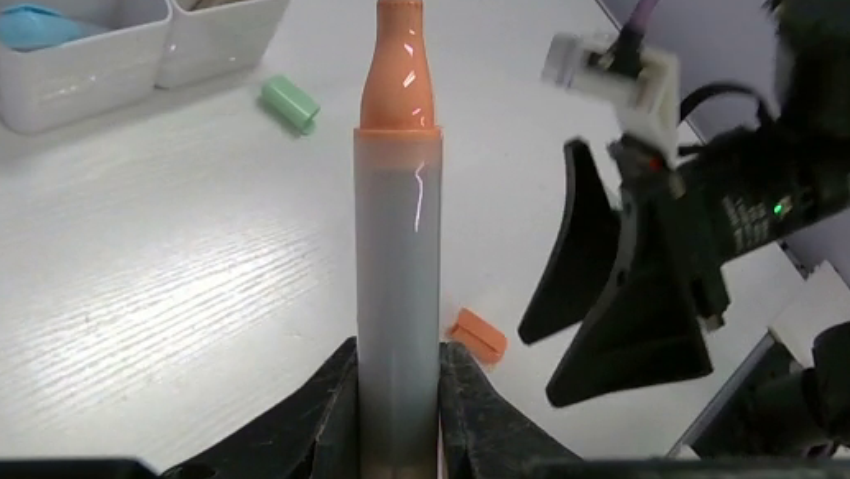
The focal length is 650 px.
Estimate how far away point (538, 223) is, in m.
0.553
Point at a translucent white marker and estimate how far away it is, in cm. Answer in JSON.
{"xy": [398, 135], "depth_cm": 9.8}
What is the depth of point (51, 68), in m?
0.334
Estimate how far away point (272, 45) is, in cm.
49.1
